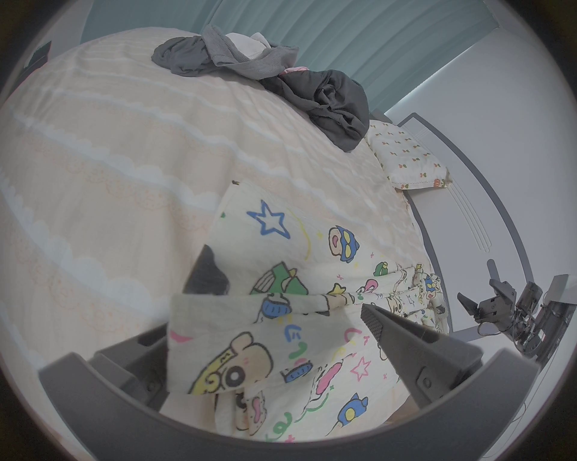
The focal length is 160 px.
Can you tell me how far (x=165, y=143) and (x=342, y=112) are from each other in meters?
0.382

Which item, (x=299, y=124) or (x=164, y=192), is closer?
(x=164, y=192)

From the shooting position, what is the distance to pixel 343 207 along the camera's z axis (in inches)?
8.82

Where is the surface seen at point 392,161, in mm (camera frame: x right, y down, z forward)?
(521, -340, 644)

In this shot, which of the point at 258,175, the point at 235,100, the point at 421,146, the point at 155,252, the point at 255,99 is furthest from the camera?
the point at 421,146

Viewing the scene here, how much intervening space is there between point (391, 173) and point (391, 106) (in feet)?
3.649

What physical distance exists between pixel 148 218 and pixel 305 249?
11.2 cm

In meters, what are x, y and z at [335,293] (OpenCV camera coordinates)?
(0.039, 0.051, 0.119)

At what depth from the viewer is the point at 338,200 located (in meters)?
0.225

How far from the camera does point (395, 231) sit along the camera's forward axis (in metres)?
0.337

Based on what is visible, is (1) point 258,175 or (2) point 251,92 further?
(2) point 251,92

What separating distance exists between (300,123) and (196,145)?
0.271 meters

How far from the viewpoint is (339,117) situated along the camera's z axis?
32.2cm

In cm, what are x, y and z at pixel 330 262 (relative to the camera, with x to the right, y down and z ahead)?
(3.7, 2.8, 13.1)

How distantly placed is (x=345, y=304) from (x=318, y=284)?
29 millimetres

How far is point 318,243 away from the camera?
12.6 cm

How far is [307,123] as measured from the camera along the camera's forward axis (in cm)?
34.6

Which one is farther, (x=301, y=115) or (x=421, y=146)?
(x=421, y=146)

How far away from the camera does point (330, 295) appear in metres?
0.113

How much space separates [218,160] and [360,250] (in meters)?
0.177

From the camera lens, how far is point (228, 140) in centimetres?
15.2

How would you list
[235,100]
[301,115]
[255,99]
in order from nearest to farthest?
1. [235,100]
2. [255,99]
3. [301,115]

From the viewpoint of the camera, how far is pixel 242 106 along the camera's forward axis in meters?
0.208
